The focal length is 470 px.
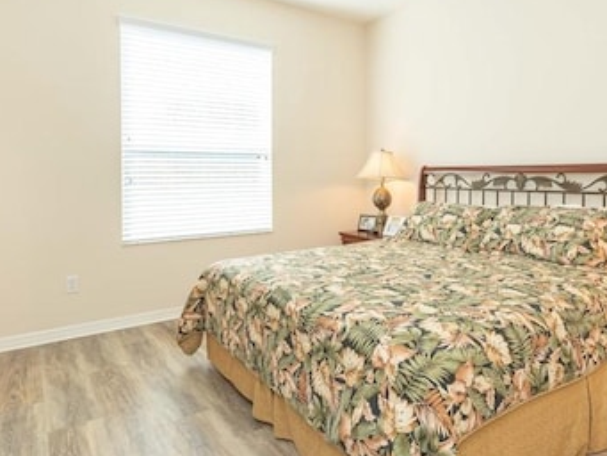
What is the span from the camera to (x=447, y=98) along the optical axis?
3.85m

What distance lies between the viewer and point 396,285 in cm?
212

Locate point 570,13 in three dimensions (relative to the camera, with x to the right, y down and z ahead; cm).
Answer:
(178, -143, 285)

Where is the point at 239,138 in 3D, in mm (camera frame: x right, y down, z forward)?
(-547, -811, 4194)

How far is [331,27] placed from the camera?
4.55 metres

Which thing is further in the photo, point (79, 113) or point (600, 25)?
point (79, 113)

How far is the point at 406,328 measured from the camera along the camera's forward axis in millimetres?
1592

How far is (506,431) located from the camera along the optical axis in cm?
164

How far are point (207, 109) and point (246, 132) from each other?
0.40 meters

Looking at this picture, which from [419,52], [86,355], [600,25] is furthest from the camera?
[419,52]

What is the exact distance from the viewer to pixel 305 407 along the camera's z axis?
189 centimetres

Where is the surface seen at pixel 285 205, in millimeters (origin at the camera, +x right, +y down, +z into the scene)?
(-145, -226, 4486)

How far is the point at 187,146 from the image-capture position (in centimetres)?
397

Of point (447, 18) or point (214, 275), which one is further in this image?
point (447, 18)

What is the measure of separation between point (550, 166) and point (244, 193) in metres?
2.54

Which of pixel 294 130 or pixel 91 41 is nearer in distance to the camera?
pixel 91 41

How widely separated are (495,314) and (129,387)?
2.07 metres

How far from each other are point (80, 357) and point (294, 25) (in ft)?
10.5

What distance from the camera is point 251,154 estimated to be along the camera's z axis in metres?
4.28

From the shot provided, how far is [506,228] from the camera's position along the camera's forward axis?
111 inches

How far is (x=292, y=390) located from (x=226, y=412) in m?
0.67

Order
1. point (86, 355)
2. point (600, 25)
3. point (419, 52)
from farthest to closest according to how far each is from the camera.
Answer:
point (419, 52), point (86, 355), point (600, 25)

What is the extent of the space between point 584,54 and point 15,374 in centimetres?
401
